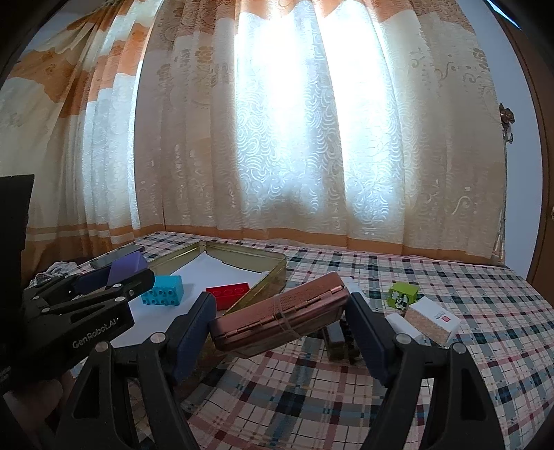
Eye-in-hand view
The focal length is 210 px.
measured distance the point at [331, 367] to the dark oblong block located at [334, 336]: 3.4 cm
more remote of the copper-coloured hinged case located at [284, 314] and the point at [331, 367]: the point at [331, 367]
the copper-coloured hinged case located at [284, 314] distance from the green cube located at [403, 294]: 24.7 cm
